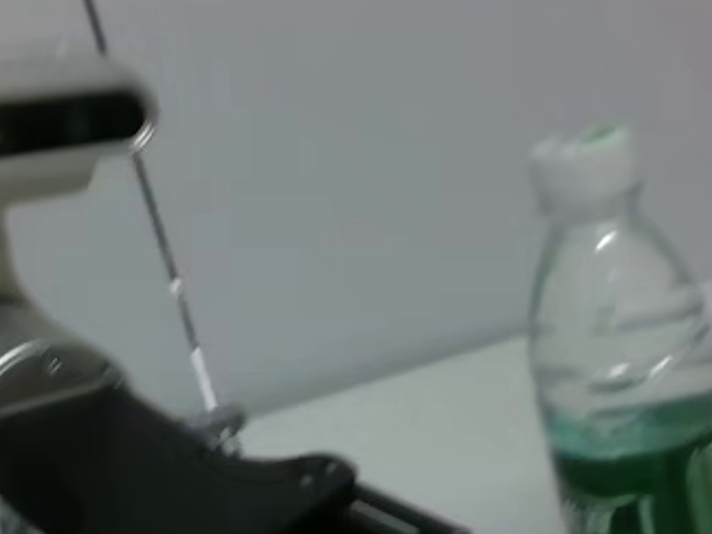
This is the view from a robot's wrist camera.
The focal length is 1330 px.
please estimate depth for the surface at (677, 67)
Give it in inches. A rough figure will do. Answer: 33
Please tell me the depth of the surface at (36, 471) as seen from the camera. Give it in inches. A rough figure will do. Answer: 13
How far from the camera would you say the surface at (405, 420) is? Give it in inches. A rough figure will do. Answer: 29
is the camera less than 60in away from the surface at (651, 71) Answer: yes
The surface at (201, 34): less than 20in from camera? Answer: no
